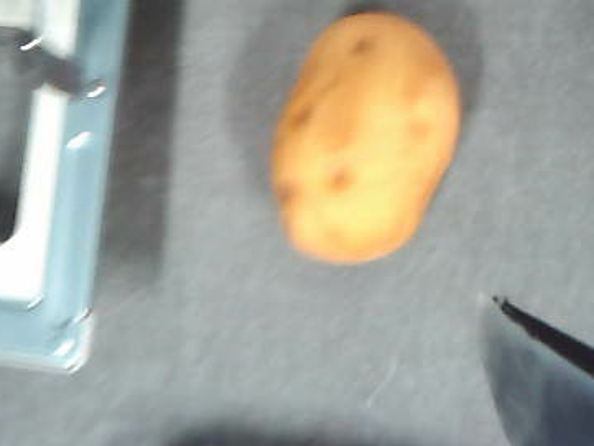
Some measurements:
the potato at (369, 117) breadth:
63 millimeters
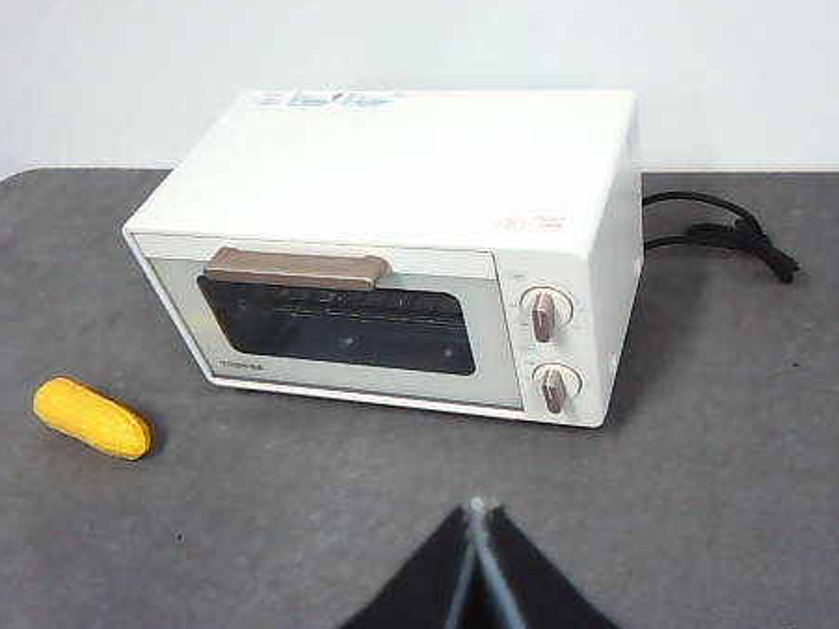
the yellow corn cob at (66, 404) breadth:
43 millimeters
